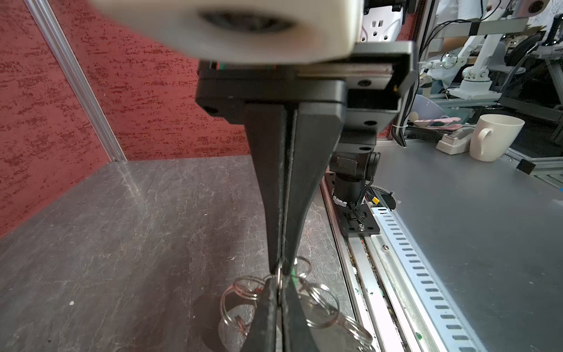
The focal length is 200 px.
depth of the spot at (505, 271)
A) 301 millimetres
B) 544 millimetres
A
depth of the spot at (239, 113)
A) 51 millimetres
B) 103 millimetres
B
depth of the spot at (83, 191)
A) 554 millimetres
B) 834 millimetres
A
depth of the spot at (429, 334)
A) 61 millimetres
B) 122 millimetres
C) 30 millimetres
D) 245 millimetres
D
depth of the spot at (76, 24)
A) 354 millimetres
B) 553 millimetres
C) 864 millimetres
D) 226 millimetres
B
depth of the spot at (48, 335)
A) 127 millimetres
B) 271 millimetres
B
